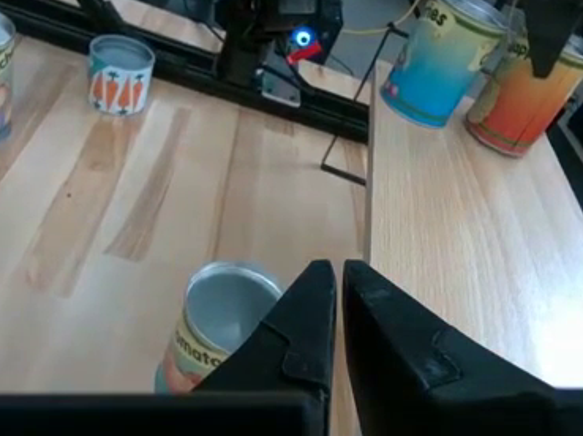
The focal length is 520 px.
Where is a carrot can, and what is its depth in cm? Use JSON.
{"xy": [517, 106], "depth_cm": 43.0}
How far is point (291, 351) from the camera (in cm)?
6.8
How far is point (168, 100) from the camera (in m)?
0.59
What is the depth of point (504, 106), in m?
0.43
